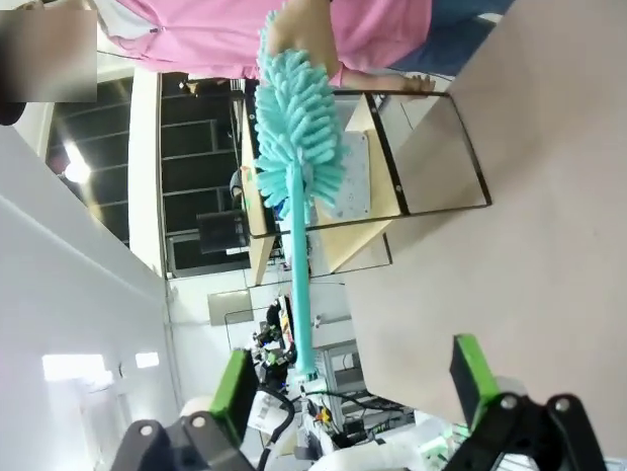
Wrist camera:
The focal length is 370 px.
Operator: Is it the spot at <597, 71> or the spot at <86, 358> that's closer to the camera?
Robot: The spot at <597, 71>.
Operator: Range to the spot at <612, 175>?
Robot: Approximately 299 millimetres.
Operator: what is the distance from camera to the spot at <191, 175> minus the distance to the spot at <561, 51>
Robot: Approximately 4701 millimetres.
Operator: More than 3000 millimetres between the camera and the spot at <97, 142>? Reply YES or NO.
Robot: YES.
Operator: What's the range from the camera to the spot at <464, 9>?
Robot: Approximately 544 millimetres.
